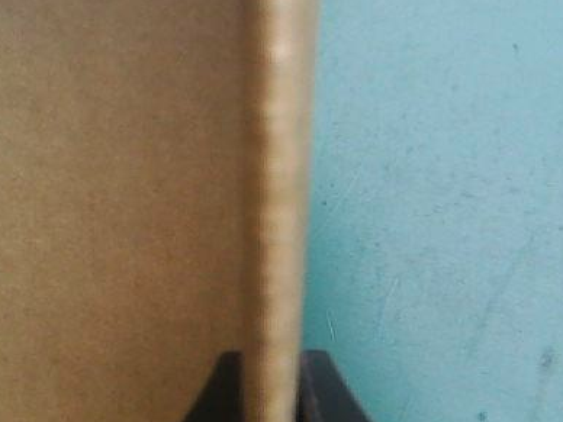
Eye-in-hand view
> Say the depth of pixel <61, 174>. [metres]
around 0.159 m
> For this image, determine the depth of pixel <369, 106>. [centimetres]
around 34.6 cm
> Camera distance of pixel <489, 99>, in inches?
around 13.5 in
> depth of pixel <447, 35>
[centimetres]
around 35.1 cm
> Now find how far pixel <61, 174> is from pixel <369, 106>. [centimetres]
around 21.2 cm
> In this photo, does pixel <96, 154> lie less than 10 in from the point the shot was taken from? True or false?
true
